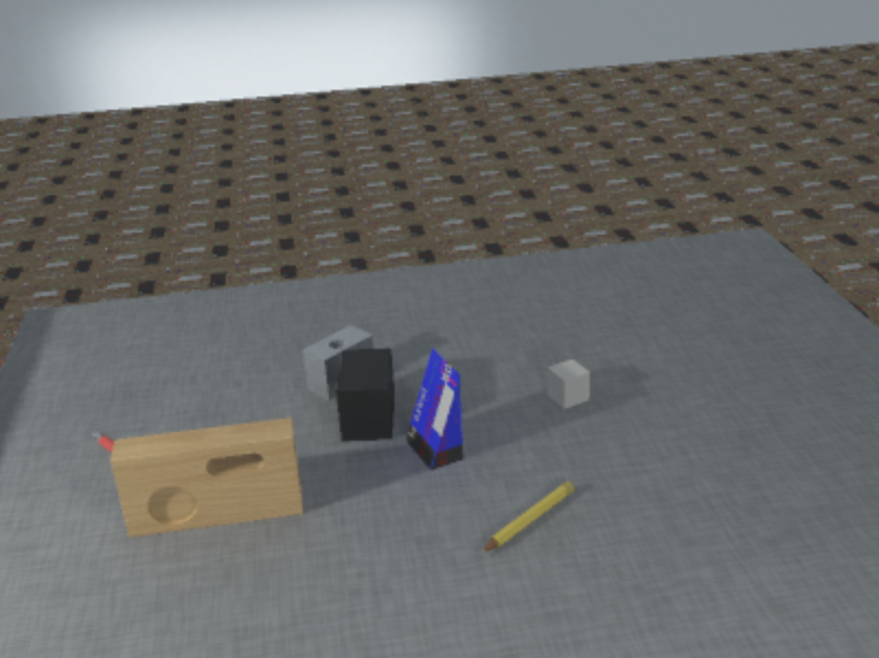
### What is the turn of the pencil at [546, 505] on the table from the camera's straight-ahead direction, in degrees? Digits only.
46

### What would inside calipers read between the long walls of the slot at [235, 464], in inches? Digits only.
0.7

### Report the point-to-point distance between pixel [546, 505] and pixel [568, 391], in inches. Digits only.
6.4

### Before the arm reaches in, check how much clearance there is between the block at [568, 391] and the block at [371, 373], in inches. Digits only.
6.0

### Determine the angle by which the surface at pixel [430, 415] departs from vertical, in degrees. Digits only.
20

